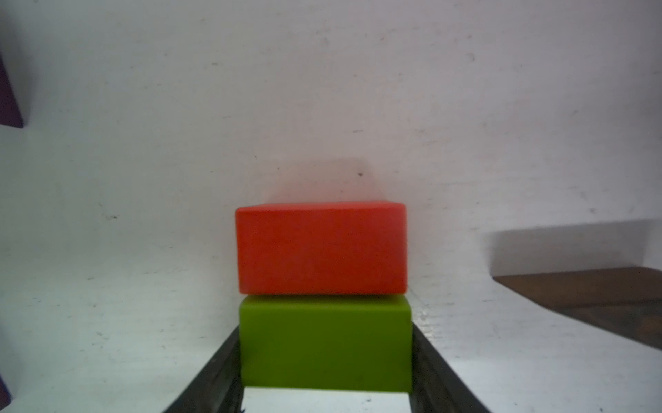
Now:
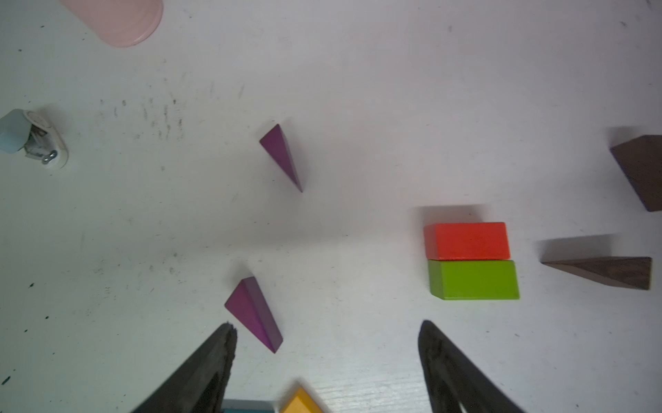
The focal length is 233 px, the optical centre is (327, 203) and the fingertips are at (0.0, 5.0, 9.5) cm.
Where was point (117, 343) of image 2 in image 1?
out of view
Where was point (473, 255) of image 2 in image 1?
[321, 282]
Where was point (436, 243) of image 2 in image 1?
[240, 257]
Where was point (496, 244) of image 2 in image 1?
[378, 257]
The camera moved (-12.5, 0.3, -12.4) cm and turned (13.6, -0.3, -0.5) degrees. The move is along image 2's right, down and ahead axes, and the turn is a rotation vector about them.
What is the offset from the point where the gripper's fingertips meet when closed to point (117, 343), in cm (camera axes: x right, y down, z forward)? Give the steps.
In image 1: out of view, so can't triangulate
Depth by eye ≈ 22.8 cm
Right of the camera ≈ -20.6 cm
Down from the camera ≈ 13.0 cm
Offset = (right, down, depth) - fingertips = (-20.6, 13.0, 22.8) - (0.0, 5.0, 9.5) = (-20.6, 8.0, 13.3) cm
Between the fingers? no
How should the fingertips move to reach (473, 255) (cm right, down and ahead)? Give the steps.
In image 1: (321, 282)
Lens distortion: small
With the camera's turn undone = (321, 282) rotated by (-13.6, 0.3, 0.5) degrees = (321, 350)
Disparity in x = 321 - 473 = -152 px
Pixels from centre = 321 - 327 = -6 px
Depth = (focal length · move right - pixels from centre · move ahead) / disparity = (233 · (-12.5) - (-6) · (-12.4)) / (-152) = (-2912.5 - 74.4) / (-152) = -2986.9 / (-152) = 19.7 cm
Right of the camera ≈ 12.5 cm
Down from the camera ≈ 4.1 cm
Offset = (right, down, depth) - fingertips = (12.5, 4.1, 19.7) - (0.0, 5.0, 9.5) = (12.5, -0.9, 10.2) cm
Between the fingers? no
